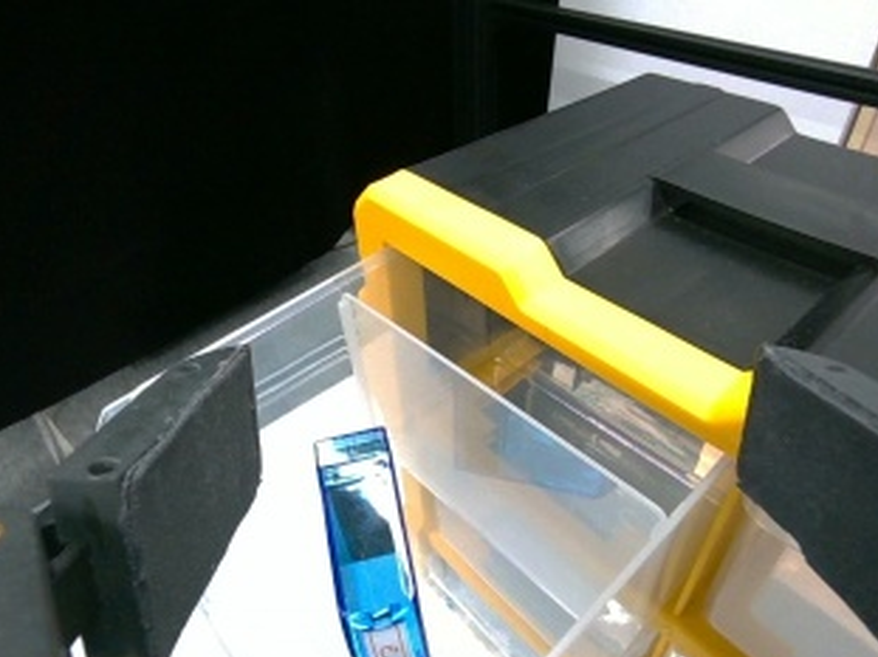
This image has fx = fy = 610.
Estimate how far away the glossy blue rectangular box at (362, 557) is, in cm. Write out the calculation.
Actual span ≈ 1.9 cm
Edges: (332, 563), (407, 549)
Span in pixels = √((407 − 332)² + (563 − 549)²) = 76 px
Depth = focal length × actual span ÷ span in pixels = 610 × 1.9 ÷ 76 = 15.2 cm
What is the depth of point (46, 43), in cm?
93.5
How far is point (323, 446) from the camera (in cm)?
17.8
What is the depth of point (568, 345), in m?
0.150
